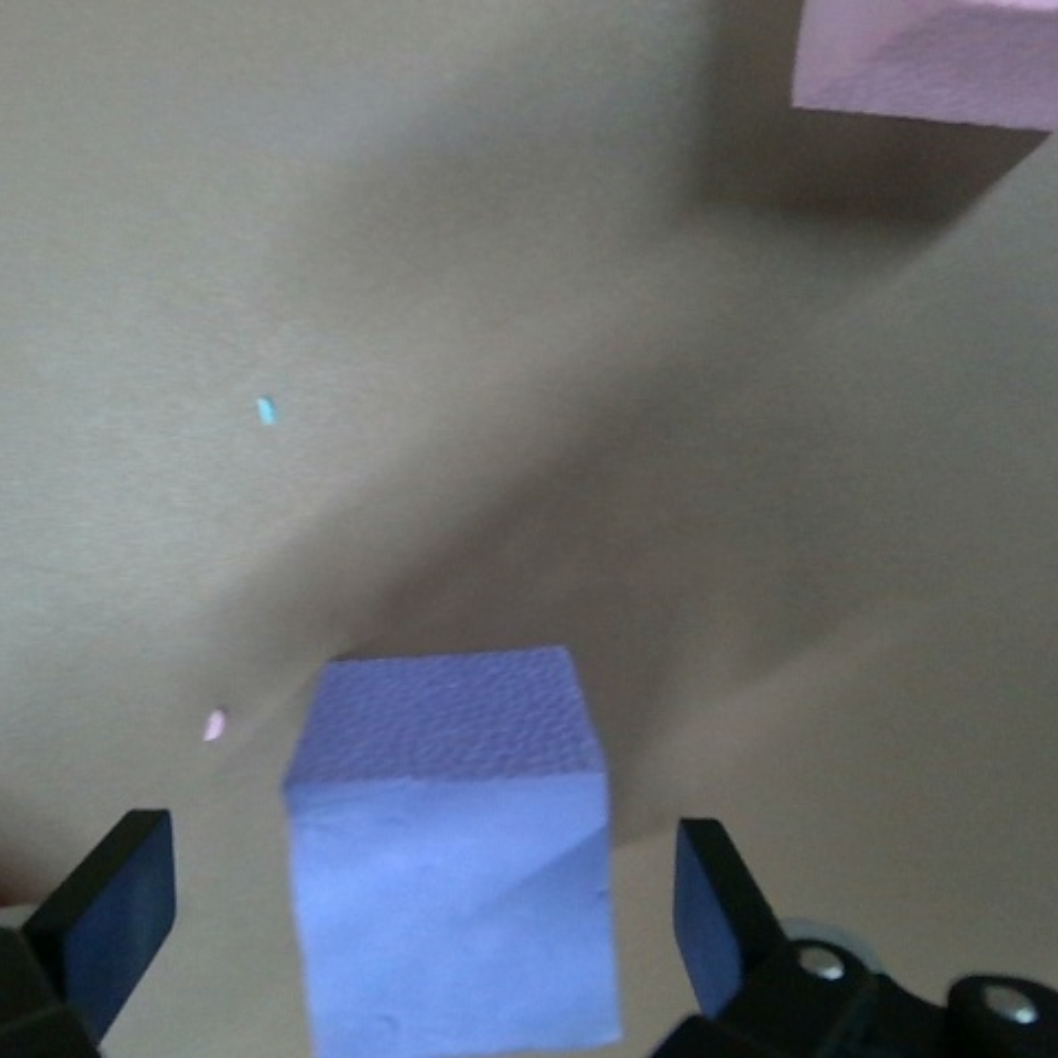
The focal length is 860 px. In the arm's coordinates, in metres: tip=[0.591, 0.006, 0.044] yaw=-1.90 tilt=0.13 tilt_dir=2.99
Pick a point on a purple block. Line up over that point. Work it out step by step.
Purple block: at (452, 847)
Spot straight below the gripper: (424, 861)
Error right in the picture ≈ 0.006 m
Error up in the picture ≈ 0.010 m
Picture right, in the arm's axes = (cos(yaw), sin(yaw)) = (cos(-1.90), sin(-1.90)) = (-0.323, -0.946)
Picture up, in the arm's axes = (-sin(yaw), cos(yaw)) = (0.946, -0.323)
Move = error right * picture right + error up * picture up = 0.006 * (-0.323, -0.946) + 0.010 * (0.946, -0.323) = (0.008, -0.009) m
New position = tip + move = (0.591, 0.006) + (0.008, -0.009) = (0.599, -0.003) m
Length of the move = sqrt(0.008^2 + (-0.009)^2) = 0.012 m
Lined up already (within 0.02 m)? 0.012 < 0.02, so yes
